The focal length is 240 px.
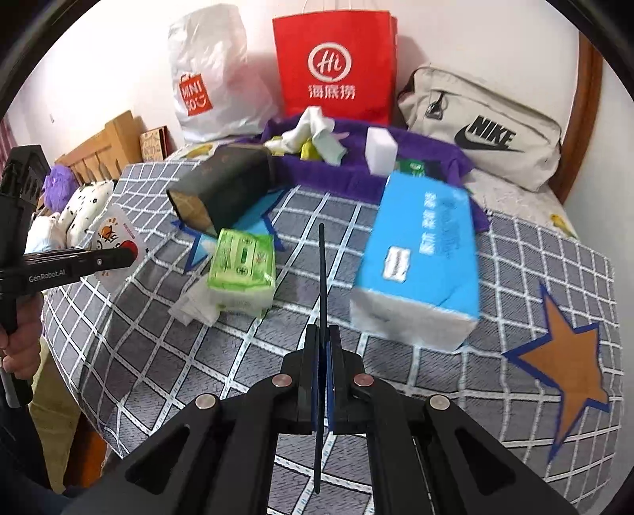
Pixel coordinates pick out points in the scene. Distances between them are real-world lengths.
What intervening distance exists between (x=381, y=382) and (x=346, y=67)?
0.490m

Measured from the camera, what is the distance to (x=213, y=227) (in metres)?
0.248

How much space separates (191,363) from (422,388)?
182 millimetres

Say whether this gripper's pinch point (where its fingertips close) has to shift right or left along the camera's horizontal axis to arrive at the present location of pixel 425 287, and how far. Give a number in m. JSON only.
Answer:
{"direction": "right", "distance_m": 0.064}

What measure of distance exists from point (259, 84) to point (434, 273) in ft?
1.694

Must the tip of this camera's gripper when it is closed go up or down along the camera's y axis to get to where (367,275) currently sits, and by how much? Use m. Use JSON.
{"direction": "up", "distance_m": 0.032}

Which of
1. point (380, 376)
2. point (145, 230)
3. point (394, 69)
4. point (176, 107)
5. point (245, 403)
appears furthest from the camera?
point (176, 107)

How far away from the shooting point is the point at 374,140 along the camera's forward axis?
293mm

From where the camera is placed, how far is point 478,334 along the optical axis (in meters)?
0.171

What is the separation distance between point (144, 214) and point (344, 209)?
31.5cm

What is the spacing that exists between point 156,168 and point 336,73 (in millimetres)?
401

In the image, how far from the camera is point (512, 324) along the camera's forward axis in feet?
0.570

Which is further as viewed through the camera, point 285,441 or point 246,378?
point 246,378

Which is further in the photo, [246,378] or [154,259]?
[154,259]

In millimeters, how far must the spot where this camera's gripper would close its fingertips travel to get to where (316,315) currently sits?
65

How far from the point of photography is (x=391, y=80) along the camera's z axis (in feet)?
1.131

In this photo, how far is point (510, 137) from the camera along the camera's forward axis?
29.1 cm

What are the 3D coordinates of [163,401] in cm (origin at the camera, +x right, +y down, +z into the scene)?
(-13.0, 10.9, 14.8)

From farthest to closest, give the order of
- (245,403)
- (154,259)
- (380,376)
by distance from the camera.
(154,259), (380,376), (245,403)

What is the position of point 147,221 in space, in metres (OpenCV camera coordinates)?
(-0.266, -0.072, 0.298)

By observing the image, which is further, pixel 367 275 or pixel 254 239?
pixel 254 239

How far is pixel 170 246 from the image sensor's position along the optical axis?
0.258m

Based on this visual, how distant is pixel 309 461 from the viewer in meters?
0.126

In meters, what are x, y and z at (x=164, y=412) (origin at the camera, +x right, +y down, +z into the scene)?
(-0.127, 0.116, 0.141)

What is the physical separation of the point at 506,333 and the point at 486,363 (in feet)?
0.140

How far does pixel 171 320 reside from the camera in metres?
0.196

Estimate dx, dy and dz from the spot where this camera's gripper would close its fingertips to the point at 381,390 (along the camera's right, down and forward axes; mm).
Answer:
(19, 4, -58)
